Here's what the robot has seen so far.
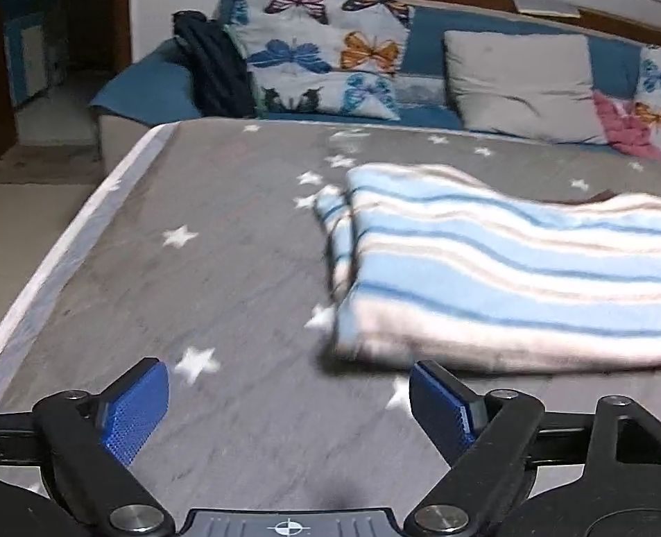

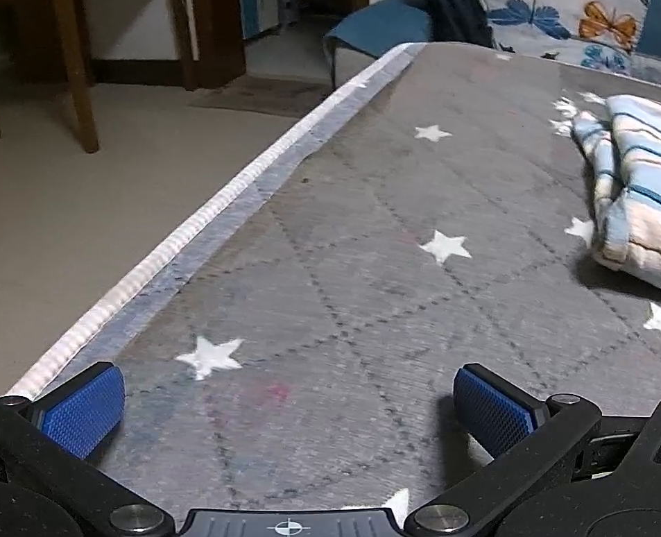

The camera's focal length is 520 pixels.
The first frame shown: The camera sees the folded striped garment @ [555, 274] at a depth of 0.324 m.
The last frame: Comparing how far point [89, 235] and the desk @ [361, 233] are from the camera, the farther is point [89, 235].
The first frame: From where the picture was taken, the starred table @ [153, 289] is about 0.308 m away.
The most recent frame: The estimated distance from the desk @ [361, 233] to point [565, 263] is 0.098 m.
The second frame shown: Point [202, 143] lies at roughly 1.918 m from the camera.
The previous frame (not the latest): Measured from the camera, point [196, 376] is 0.251 m away.
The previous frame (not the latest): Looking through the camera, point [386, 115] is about 1.629 m away.
